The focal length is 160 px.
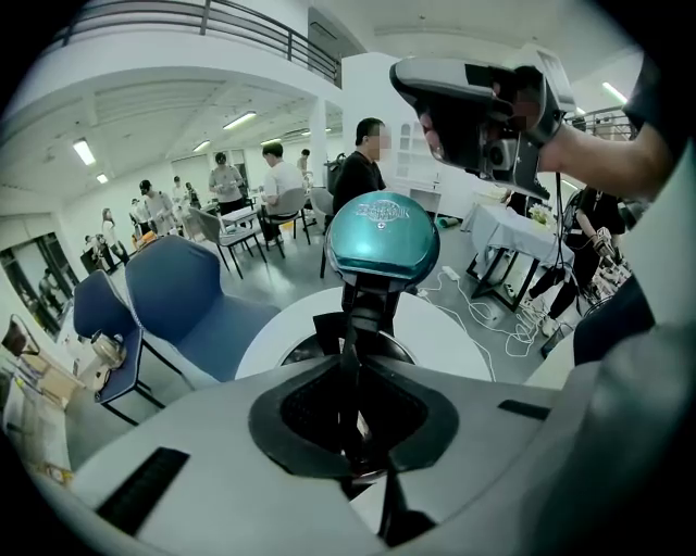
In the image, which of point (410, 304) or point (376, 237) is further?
point (410, 304)

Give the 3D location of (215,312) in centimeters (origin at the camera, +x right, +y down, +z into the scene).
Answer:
(-70.1, 19.1, 72.7)

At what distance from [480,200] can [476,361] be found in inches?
157.86

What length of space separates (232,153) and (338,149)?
455.0cm

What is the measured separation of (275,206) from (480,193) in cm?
392.2

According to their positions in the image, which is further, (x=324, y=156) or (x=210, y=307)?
(x=324, y=156)

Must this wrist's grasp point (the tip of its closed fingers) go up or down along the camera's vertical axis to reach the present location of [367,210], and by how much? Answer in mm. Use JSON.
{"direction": "up", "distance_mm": 112}

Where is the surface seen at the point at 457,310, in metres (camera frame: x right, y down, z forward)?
(1.029, 0.317, 1.365)

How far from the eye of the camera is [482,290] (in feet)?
4.73

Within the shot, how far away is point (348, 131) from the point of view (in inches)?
129.13

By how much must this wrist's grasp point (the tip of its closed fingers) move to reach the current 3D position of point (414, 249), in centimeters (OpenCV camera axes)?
(4.4, -7.4, 1.0)

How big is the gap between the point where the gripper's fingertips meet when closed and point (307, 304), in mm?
354

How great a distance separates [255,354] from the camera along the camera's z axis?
0.32 metres

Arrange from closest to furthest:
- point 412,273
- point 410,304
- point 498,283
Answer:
point 412,273 → point 410,304 → point 498,283

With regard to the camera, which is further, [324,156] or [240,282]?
[324,156]

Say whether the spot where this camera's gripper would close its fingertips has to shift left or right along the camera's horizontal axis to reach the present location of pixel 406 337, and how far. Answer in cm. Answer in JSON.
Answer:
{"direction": "right", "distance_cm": 12.7}

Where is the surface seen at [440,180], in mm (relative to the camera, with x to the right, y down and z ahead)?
(2036, -2100, 3016)

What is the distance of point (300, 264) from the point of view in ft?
6.59

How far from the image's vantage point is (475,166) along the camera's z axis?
0.463ft

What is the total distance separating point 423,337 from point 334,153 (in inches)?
274.92

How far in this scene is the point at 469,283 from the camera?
1.64 metres

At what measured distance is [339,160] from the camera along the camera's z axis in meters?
2.48

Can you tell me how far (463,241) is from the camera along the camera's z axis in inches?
98.34

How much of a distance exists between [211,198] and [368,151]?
25.173ft

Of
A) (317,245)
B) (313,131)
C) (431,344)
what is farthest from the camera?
(313,131)

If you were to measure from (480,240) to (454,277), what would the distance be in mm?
612

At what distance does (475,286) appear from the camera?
160.4 cm
